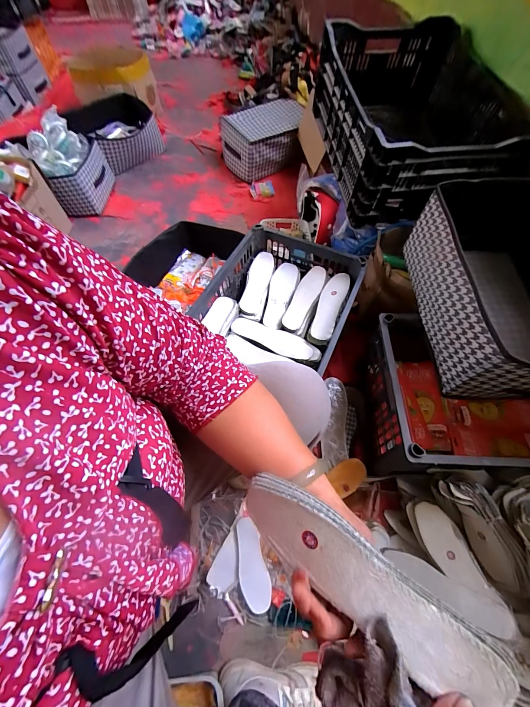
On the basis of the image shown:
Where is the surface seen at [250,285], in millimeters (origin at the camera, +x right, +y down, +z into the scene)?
(-41, -198, 849)

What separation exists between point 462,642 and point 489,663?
17 millimetres

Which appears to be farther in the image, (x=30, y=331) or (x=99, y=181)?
(x=99, y=181)

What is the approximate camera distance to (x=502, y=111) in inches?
30.23

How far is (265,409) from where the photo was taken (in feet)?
1.089

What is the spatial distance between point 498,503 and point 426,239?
0.564m

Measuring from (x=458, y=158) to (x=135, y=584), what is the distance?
0.961 meters

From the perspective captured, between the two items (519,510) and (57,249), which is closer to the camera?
(57,249)

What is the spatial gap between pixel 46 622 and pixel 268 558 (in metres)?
0.606

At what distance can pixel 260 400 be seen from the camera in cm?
33.7

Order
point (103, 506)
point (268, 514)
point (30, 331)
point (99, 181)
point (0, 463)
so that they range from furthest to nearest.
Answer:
point (99, 181) → point (268, 514) → point (103, 506) → point (30, 331) → point (0, 463)

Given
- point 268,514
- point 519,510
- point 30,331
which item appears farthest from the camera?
point 519,510

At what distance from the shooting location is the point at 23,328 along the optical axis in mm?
176

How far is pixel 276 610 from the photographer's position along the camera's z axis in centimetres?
62.3

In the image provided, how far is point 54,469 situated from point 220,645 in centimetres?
68.5

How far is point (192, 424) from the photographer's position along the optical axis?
337mm

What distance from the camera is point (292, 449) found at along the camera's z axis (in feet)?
1.035

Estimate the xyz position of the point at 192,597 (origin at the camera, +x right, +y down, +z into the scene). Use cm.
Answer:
(-15.8, 53.0, 63.6)

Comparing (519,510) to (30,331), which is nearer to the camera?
(30,331)

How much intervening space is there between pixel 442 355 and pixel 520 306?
317 millimetres

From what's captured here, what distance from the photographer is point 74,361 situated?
0.202 meters

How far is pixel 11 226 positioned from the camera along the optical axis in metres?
0.170

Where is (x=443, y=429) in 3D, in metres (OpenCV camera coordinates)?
(0.456, 0.194, 0.750)
